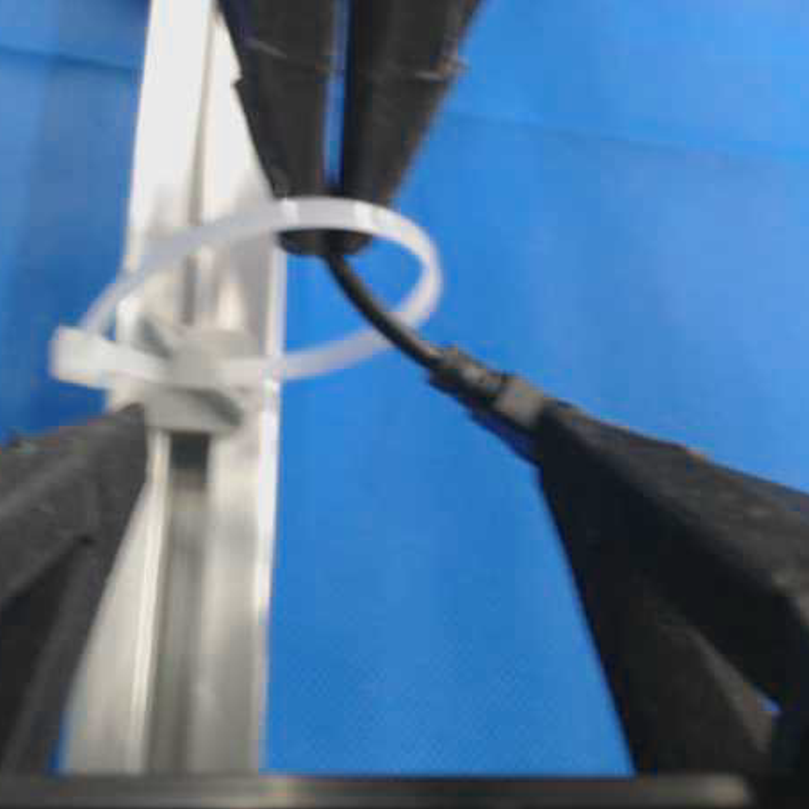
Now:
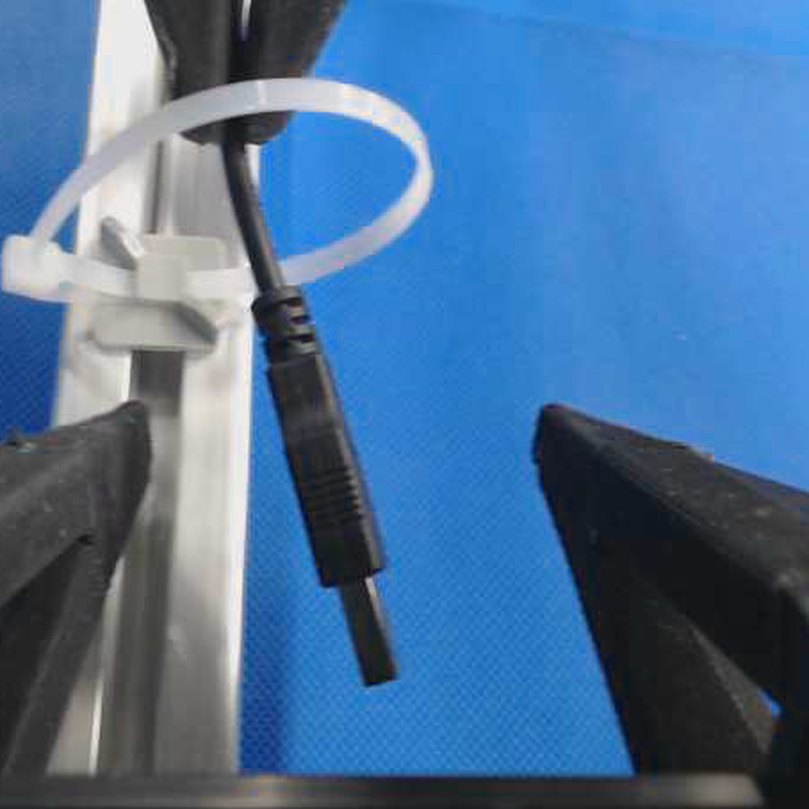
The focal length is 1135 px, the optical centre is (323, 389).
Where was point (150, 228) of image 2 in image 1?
[185, 322]
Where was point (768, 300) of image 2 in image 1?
[763, 389]
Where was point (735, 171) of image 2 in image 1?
[730, 268]
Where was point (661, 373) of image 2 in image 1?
hidden
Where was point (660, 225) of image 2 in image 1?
[659, 319]
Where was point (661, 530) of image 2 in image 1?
on the gripper
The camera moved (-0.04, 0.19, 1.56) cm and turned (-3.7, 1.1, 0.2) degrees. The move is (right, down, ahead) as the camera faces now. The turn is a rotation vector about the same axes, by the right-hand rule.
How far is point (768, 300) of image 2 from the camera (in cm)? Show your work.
Match in image 1: (763, 389)
Lens distortion: small
Corrected for the turn = (763, 389) rotated by (3.7, -1.1, -0.2) degrees = (739, 314)
Shift in x = 739 - 768 = -29 px
Pixels from centre = 739 - 323 = 416 px
Depth = (focal length × move right - pixels from centre × move ahead) / shift = (1135 × (-0.04) - 416 × 1.56) / (-29) = (-45.4 - 648.96) / (-29) = -694.36 / (-29) = 23.9 cm
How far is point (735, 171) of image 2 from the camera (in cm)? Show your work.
Match in image 1: (730, 268)
Lens distortion: small
Corrected for the turn = (730, 268) rotated by (3.7, -1.1, -0.2) degrees = (709, 193)
Shift in x = 709 - 735 = -26 px
Pixels from centre = 709 - 323 = 386 px
Depth = (focal length × move right - pixels from centre × move ahead) / shift = (1135 × (-0.04) - 386 × 1.56) / (-26) = (-45.4 - 602.16) / (-26) = -647.56 / (-26) = 24.9 cm
